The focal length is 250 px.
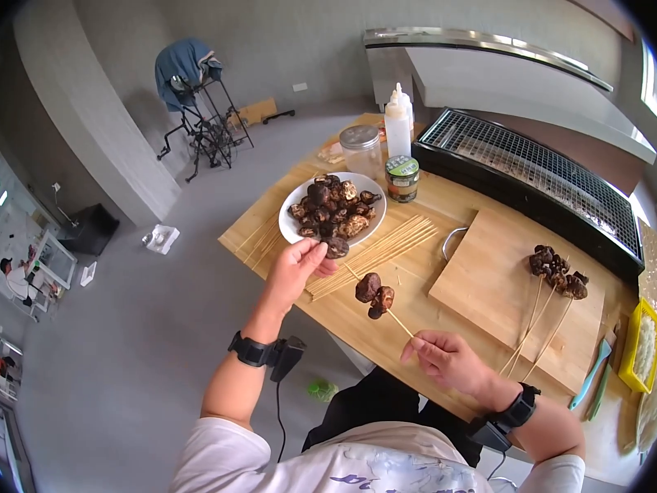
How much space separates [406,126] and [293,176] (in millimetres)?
295

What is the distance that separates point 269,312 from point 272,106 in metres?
2.853

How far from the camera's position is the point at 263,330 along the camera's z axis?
29.4cm

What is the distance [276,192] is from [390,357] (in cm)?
44.0

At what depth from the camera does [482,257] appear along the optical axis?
347 millimetres

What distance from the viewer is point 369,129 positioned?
477 mm

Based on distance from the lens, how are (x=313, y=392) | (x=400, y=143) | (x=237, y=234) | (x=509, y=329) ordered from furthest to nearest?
(x=313, y=392)
(x=237, y=234)
(x=400, y=143)
(x=509, y=329)

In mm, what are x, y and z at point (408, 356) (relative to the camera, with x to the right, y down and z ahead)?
(98, 131, 274)

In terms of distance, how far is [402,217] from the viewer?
17.84 inches

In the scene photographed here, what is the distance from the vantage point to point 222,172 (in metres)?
2.151

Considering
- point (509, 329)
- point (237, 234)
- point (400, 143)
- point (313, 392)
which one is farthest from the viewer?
point (313, 392)

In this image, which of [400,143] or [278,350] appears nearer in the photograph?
[278,350]

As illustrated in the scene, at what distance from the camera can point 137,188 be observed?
64.20 inches

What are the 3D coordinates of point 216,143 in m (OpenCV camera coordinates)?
(-1.151, -1.081, 2.290)

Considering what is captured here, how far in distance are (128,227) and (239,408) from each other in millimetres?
2428

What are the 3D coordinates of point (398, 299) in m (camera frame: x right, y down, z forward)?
(0.105, 0.079, 0.360)

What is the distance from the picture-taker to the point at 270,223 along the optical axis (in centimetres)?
52.1

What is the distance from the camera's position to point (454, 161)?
43.8 cm

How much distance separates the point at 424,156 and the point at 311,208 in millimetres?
264

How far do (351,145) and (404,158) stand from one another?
0.108 meters

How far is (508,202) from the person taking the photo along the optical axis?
39.6 centimetres
